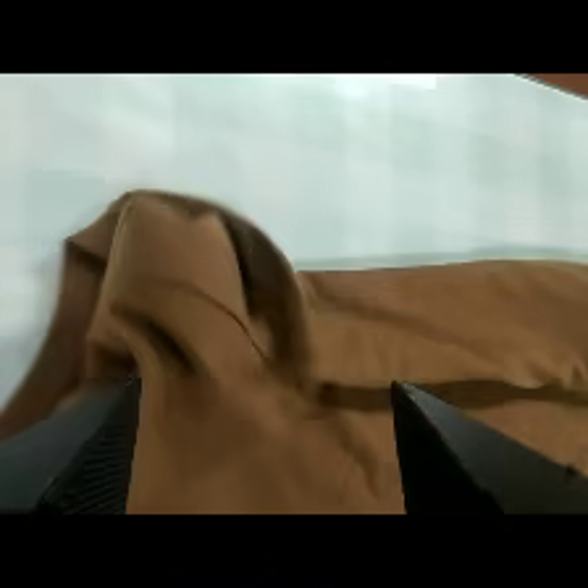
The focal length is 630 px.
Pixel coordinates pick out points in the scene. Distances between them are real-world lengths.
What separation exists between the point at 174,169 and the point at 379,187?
141 mm

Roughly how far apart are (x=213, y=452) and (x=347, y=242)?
0.520ft

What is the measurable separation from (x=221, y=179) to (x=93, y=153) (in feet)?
0.237

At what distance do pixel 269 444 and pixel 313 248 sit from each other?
0.124m

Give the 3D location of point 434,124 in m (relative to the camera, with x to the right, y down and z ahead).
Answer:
(0.111, -0.125, 0.438)

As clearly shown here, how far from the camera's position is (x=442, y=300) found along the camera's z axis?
41.9 cm

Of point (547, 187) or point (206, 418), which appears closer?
point (206, 418)

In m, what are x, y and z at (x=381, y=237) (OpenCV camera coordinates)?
(0.070, -0.044, 0.412)

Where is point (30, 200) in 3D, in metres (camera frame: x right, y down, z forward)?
(-0.118, -0.050, 0.304)

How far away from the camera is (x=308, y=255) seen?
38.5cm

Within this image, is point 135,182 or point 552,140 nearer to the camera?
point 135,182

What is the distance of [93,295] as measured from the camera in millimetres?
310

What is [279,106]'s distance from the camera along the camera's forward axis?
37.6cm

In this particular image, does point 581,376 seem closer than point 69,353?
No

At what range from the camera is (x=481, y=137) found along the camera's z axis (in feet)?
1.507

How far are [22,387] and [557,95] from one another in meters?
0.455

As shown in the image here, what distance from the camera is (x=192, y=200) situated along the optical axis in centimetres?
33.7

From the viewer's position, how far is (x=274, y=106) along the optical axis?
37.4cm

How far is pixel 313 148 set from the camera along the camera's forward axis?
0.387 m

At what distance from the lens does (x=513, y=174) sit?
0.474 m

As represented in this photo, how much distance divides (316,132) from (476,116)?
0.144 m
